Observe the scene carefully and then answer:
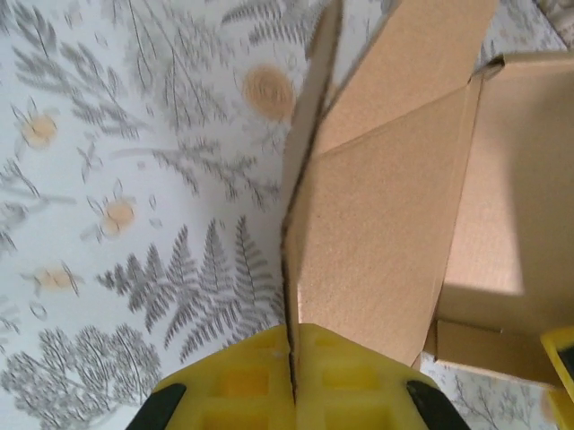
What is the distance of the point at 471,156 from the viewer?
20.7cm

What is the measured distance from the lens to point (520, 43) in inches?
16.67

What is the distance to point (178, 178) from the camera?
209mm

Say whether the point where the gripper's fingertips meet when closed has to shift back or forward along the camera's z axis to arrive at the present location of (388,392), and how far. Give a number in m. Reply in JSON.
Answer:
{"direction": "back", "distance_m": 0.034}

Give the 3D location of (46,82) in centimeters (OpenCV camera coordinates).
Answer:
(-13.0, -7.1, 18.4)

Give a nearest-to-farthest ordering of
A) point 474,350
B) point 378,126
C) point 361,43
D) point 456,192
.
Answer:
point 378,126, point 456,192, point 474,350, point 361,43

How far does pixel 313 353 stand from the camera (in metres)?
0.07

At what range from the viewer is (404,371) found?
0.07 m

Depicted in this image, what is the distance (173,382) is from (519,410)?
1.266 feet

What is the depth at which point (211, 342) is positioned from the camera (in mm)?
205

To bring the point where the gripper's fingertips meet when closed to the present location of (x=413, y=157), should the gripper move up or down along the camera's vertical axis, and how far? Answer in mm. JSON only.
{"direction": "up", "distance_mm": 62}

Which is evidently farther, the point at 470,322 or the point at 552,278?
the point at 470,322

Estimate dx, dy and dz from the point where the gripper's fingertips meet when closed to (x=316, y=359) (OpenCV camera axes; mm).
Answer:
(4, -5, -22)

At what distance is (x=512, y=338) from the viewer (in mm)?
244

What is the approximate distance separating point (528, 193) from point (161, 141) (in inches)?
8.67

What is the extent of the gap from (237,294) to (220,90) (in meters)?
0.13

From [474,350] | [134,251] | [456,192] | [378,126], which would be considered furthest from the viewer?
[474,350]

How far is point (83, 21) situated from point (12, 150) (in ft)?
0.28

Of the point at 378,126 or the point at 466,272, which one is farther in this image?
the point at 466,272

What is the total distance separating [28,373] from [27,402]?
0.01 m

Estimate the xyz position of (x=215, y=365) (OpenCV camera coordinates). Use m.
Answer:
(-0.015, 0.030, 0.071)

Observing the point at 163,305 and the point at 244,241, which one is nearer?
the point at 163,305

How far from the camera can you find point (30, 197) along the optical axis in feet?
0.57

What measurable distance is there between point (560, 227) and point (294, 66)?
0.20m

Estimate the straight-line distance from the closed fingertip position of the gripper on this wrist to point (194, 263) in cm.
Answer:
12.7

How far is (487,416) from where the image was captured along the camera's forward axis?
0.30m

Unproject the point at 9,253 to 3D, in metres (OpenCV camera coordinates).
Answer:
(-0.135, 0.019, 0.167)
